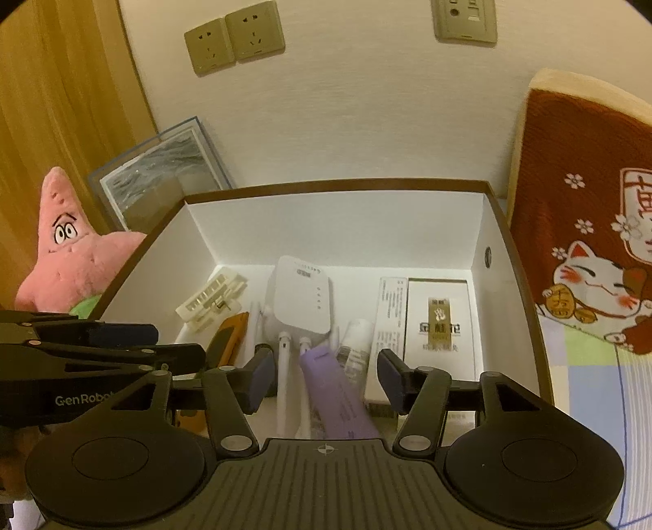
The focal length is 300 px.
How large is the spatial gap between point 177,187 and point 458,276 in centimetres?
45.0

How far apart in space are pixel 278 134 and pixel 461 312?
1.269ft

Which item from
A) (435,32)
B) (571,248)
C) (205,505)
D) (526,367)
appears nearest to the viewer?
(205,505)

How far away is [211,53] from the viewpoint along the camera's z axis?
35.9cm

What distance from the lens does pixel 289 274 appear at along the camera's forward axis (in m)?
0.299

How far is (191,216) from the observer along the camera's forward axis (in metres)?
0.347

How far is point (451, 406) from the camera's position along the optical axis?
0.083m

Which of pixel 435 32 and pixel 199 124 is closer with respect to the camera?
pixel 435 32

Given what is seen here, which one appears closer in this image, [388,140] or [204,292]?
[204,292]

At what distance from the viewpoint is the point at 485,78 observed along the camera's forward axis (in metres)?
0.298

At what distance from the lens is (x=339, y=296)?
32.8 centimetres

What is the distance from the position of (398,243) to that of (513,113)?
10.51 inches

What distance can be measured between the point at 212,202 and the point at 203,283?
112mm

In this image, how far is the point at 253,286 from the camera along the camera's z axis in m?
0.364

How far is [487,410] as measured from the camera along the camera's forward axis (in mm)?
65

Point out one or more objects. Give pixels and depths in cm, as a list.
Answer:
- cushion (583, 228): 18.3 cm
- router (300, 294): 28.8 cm
- carton (440, 326): 24.4 cm
- purple tube (334, 391): 21.8 cm
- plush star (69, 253): 27.4 cm
- white bottle (359, 347): 25.5 cm

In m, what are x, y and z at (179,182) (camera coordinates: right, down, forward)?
(-0.247, -0.167, 0.457)

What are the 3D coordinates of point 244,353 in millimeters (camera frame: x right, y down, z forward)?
(-82, 73, 297)
